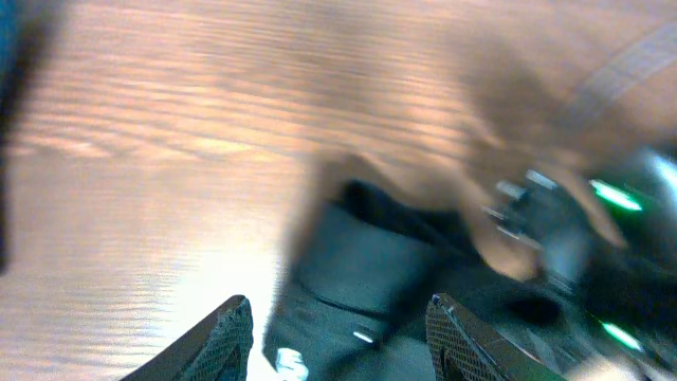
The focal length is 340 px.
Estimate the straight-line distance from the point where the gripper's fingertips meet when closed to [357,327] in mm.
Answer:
157

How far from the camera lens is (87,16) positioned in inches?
12.37

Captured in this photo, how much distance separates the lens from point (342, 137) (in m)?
0.335

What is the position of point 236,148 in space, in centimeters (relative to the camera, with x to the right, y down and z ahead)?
(-9.8, -4.0, 31.9)

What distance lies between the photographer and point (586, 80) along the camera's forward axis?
0.380m

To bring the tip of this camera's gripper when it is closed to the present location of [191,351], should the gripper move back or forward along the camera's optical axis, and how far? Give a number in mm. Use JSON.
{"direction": "back", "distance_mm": 33}

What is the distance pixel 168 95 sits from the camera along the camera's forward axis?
31.6 cm

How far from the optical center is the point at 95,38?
313 mm

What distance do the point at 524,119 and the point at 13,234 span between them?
0.490 m

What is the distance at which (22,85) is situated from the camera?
0.985ft

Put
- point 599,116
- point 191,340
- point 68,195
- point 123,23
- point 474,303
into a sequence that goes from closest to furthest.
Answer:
point 191,340, point 474,303, point 68,195, point 123,23, point 599,116

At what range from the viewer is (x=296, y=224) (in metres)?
0.319

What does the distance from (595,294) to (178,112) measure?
35.1cm

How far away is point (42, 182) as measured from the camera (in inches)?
11.57

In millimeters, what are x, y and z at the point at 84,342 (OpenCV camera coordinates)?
(-216, 127, 285)

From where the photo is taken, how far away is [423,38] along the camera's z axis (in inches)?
14.08

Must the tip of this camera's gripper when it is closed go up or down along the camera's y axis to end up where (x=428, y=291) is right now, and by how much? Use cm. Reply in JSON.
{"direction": "down", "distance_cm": 3.8}

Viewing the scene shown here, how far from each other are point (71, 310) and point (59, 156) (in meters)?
0.133

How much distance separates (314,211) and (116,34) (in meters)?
0.247

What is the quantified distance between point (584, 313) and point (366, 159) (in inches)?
8.16

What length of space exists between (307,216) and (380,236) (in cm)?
9.9

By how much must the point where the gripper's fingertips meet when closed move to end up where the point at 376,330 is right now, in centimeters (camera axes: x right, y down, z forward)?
(2.5, 6.3, 14.3)

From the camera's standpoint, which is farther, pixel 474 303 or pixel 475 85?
pixel 475 85

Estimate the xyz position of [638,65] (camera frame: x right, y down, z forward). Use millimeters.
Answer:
(342, -145, 391)

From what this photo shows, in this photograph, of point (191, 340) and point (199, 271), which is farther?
point (199, 271)

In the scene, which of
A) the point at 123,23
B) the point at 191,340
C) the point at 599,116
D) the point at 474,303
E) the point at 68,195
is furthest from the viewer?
the point at 599,116

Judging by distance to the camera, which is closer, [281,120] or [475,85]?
[281,120]
